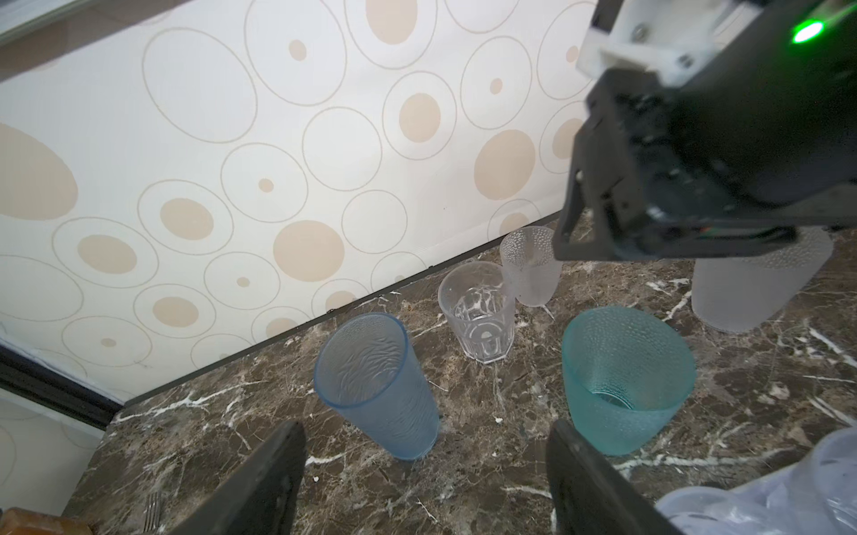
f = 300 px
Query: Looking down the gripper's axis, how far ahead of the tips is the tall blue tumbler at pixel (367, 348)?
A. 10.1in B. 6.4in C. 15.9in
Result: B. 6.4in
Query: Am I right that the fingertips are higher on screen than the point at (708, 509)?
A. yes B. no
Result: A. yes
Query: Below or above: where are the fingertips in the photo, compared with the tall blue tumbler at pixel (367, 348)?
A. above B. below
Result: B. below
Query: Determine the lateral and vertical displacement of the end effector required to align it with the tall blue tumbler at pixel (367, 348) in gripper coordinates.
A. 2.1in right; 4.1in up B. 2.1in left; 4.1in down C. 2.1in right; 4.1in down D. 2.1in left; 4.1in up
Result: B. 2.1in left; 4.1in down
